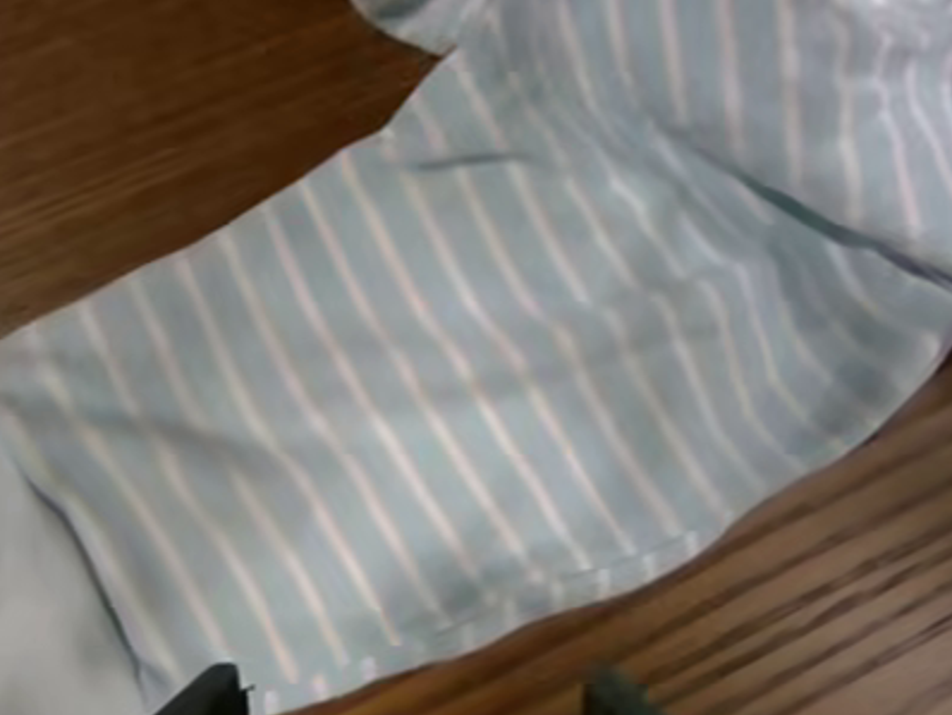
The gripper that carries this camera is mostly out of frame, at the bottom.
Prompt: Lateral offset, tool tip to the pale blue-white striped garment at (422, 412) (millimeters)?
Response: right 1

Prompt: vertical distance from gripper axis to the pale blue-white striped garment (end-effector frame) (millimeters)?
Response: up 5

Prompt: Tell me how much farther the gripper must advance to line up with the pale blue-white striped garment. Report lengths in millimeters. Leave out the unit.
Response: 73

